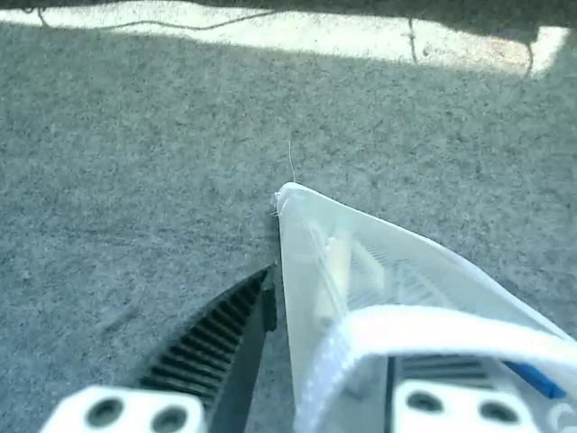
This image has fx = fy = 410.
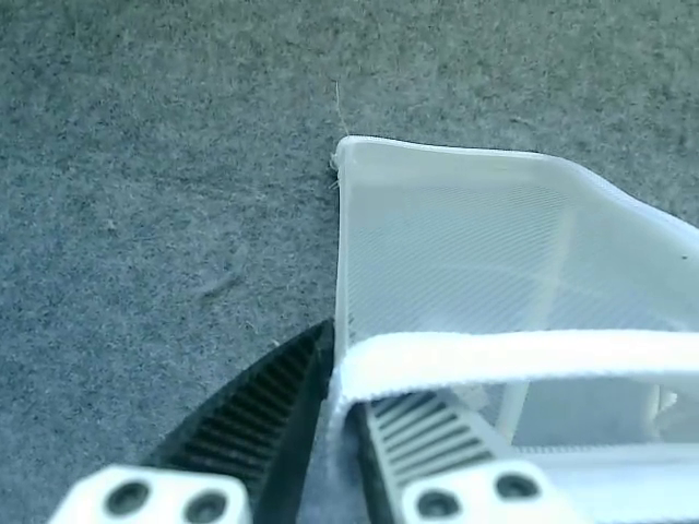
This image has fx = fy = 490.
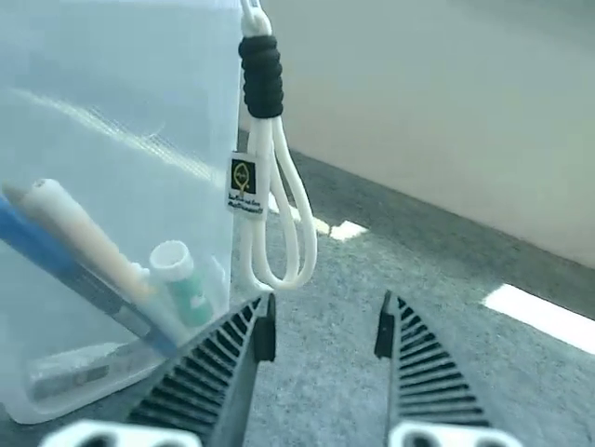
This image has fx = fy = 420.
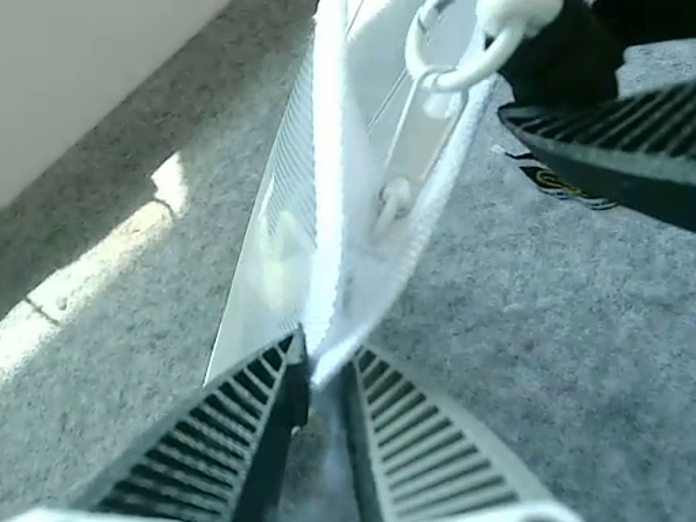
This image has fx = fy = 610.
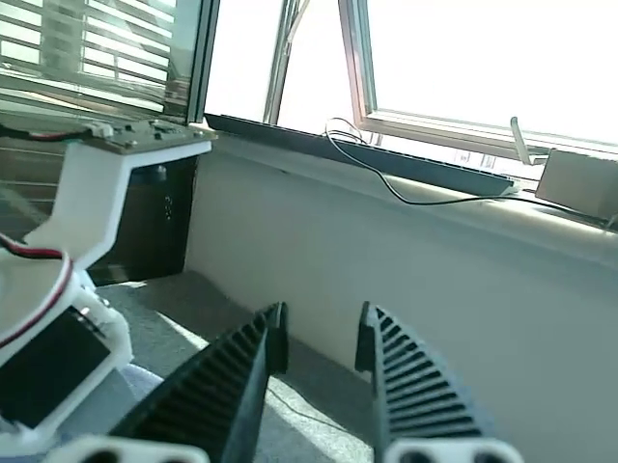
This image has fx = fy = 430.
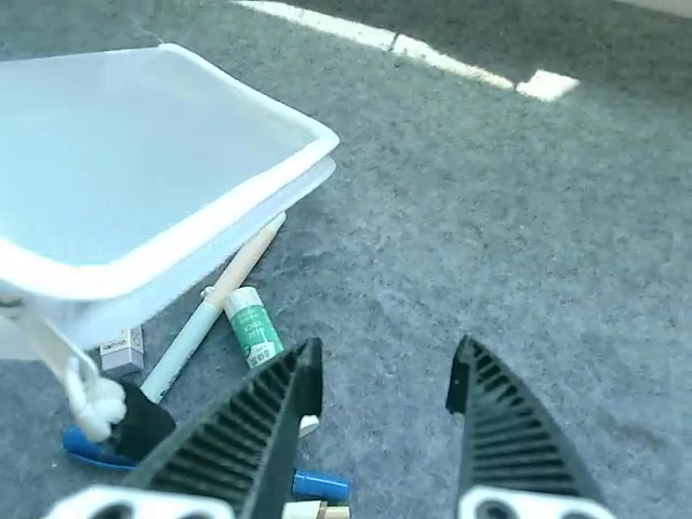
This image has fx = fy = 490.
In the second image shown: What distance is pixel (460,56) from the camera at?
roughly 28.5 cm
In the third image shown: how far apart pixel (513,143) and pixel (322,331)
roughly 28.5 cm
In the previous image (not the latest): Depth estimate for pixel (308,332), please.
roughly 62.6 cm
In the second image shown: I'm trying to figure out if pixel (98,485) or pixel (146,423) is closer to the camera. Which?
pixel (98,485)
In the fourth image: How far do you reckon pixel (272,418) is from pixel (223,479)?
roughly 1.8 cm
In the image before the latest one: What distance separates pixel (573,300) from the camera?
roughly 40.6 cm
